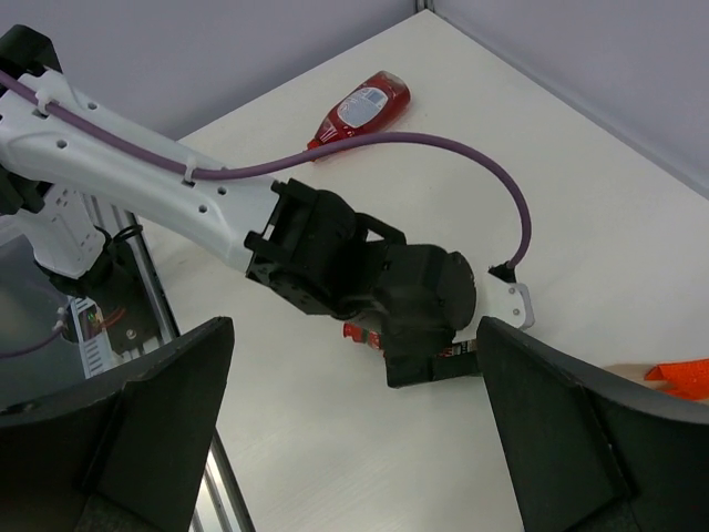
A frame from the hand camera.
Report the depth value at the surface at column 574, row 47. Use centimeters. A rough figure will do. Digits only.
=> 66
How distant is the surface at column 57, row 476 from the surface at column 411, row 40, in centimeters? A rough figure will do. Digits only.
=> 94
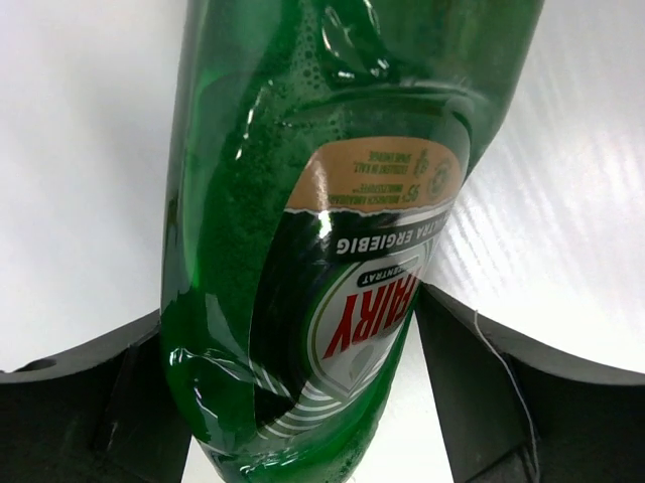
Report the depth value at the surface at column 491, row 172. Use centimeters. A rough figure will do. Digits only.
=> 14
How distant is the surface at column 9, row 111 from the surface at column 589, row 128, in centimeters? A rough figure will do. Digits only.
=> 20
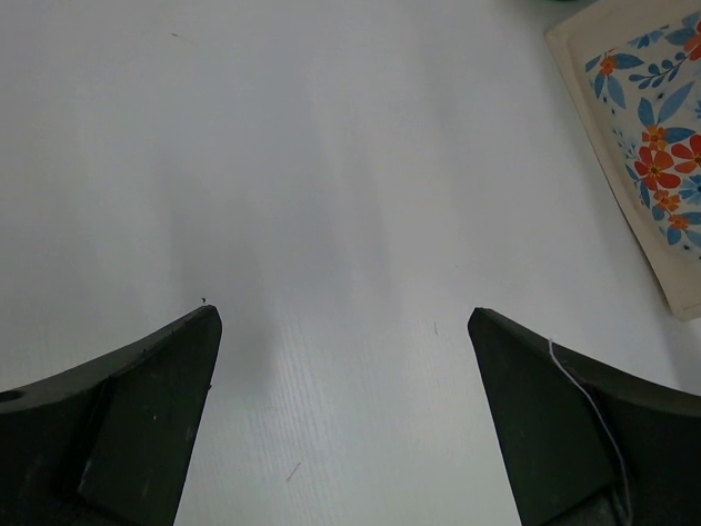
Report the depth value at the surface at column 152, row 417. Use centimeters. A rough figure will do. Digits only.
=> 10
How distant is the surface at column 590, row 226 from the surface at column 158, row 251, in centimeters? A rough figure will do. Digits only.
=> 40
